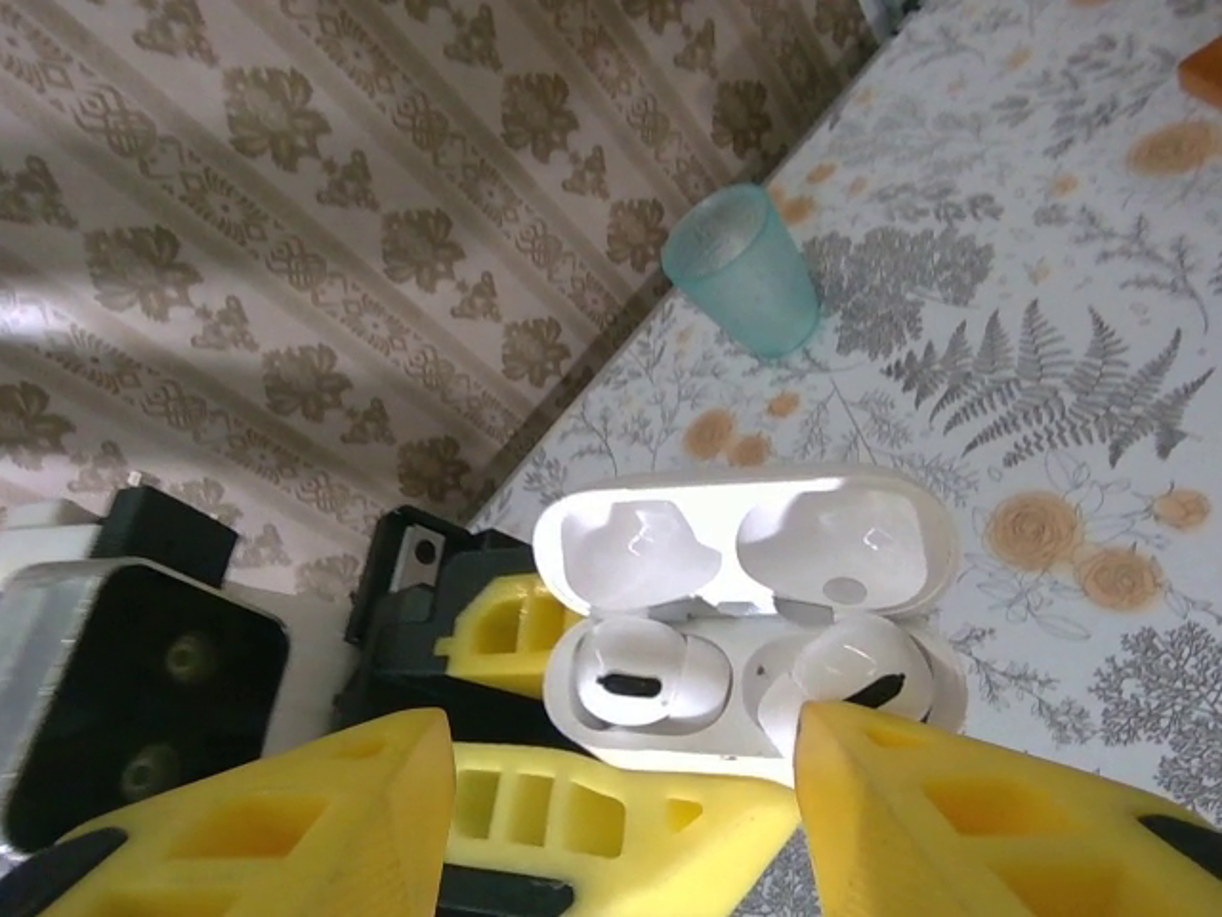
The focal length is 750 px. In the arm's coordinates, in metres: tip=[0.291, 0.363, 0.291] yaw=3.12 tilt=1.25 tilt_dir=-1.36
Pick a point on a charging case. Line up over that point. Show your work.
Charging case: at (749, 562)
Spot straight below the gripper: (717, 789)
Error right in the picture ≈ 0.017 m
Error up in the picture ≈ 0.023 m
Picture right, in the arm's axes = (cos(yaw), sin(yaw)) = (cos(3.12), sin(3.12)) = (-1.000, 0.022)
Picture up, in the arm's axes = (-sin(yaw), cos(yaw)) = (-0.022, -1.000)
Move = error right × picture right + error up × picture up = 0.017 × (-1.000, 0.022) + 0.023 × (-0.022, -1.000) = (-0.018, -0.023) m
New position = tip + move = (0.291, 0.363) + (-0.018, -0.023) = (0.273, 0.340) m
Distance to move = √((-0.018)² + (-0.023)²) = 0.029 m
Lined up already (within 0.02 m)? 0.029 ≥ 0.02, so no
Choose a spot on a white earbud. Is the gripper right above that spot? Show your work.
White earbud: at (642, 673)
Spot straight below the gripper: (717, 789)
Error right in the picture ≈ 0.001 m
Error up in the picture ≈ 0.010 m
Picture right, in the arm's axes = (cos(yaw), sin(yaw)) = (cos(3.12), sin(3.12)) = (-1.000, 0.022)
Picture up, in the arm's axes = (-sin(yaw), cos(yaw)) = (-0.022, -1.000)
Move = error right × picture right + error up × picture up = 0.001 × (-1.000, 0.022) + 0.010 × (-0.022, -1.000) = (-0.001, -0.010) m
New position = tip + move = (0.291, 0.363) + (-0.001, -0.010) = (0.290, 0.353) m
Distance to move = √((-0.001)² + (-0.010)²) = 0.010 m
Lined up (within 0.02 m)? 0.010 < 0.02, so yes
